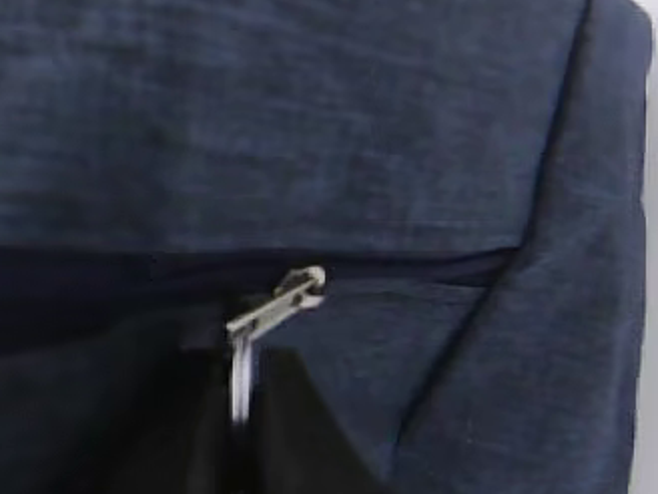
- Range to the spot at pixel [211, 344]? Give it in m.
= 0.112
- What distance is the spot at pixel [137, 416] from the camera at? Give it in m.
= 0.105
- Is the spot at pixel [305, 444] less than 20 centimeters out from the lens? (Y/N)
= Y
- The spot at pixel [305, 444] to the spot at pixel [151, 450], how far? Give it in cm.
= 1.5
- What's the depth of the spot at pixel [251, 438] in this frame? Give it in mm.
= 102
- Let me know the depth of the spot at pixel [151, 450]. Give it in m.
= 0.092
